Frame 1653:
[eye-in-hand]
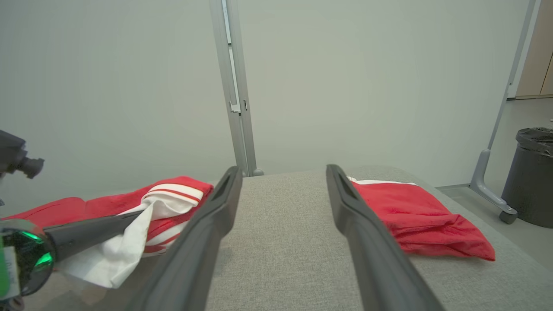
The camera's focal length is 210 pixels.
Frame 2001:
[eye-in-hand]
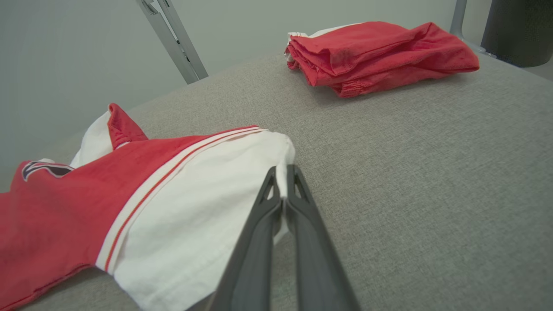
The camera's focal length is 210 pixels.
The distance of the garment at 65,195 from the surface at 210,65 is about 614 mm.
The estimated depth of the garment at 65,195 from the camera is 155 mm.
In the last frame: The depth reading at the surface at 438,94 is 203 mm.
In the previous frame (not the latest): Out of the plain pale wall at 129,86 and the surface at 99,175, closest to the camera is the plain pale wall at 129,86.
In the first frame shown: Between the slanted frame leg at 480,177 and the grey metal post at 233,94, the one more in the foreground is the grey metal post.
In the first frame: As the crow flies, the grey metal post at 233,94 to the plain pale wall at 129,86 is 330 mm.
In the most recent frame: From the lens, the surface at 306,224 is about 70 mm away.
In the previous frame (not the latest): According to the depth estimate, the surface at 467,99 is 774 mm from the camera.
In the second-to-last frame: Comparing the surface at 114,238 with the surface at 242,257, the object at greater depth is the surface at 242,257.
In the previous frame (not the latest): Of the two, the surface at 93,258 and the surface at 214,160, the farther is the surface at 214,160.
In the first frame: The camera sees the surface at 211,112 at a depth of 720 mm.
